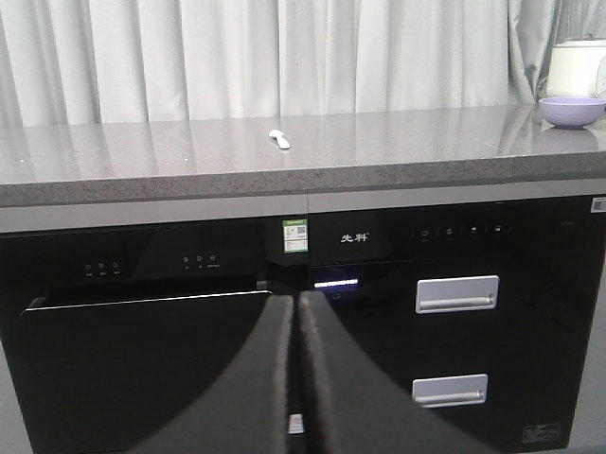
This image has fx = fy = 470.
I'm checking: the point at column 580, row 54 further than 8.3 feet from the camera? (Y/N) N
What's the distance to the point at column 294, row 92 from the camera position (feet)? 4.6
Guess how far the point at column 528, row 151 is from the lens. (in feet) 2.9
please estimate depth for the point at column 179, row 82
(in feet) 4.5
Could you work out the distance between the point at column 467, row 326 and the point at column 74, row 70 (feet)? 4.0
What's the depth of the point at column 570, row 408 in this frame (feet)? 3.5
